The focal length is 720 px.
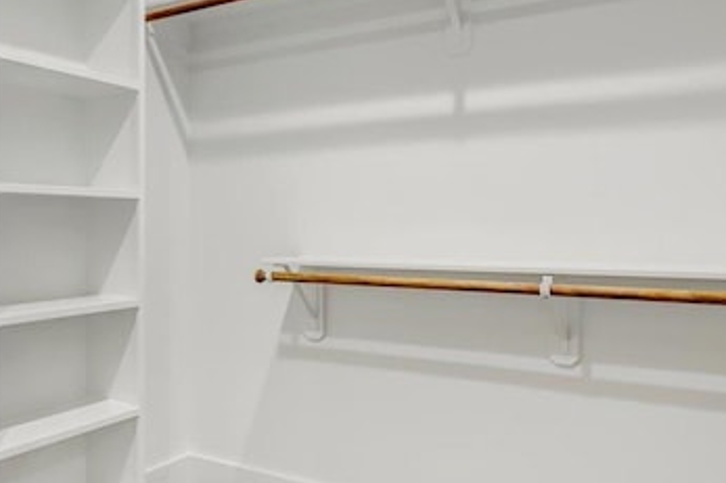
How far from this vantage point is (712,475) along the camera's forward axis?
6.42ft

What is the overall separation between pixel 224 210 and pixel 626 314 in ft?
4.55

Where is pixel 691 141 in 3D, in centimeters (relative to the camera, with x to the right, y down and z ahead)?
(83, -26, 196)

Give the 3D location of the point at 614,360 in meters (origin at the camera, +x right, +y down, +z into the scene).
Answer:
(0.67, 0.32, 2.06)

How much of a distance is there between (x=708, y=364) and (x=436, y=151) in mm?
926

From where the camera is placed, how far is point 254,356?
2.60 meters

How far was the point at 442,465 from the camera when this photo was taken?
2277mm

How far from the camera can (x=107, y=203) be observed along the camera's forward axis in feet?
7.31

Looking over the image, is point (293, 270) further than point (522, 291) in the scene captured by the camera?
Yes

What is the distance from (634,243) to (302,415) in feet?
3.97

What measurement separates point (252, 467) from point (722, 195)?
5.71 ft

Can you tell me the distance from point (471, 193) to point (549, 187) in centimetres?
22

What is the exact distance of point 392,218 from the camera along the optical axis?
2334mm

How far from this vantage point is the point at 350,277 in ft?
7.27

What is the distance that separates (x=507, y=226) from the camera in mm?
2167

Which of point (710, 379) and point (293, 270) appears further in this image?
point (293, 270)

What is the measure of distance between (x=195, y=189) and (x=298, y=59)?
638mm

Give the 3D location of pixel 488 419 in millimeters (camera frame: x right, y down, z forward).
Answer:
(363, 528, 2208)

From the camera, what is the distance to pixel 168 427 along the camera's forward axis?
2.64m

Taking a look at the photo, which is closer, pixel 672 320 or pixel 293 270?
pixel 672 320

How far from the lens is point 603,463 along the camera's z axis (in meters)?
2.07
